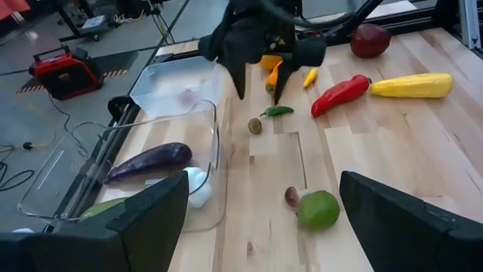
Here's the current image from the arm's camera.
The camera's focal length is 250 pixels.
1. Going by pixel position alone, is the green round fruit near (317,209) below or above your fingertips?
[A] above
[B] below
B
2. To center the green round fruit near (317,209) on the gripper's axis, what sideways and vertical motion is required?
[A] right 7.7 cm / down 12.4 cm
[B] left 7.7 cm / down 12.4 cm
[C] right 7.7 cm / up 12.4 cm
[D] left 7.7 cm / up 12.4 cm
A
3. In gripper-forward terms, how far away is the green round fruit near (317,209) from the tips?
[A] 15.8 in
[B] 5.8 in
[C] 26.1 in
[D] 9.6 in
B
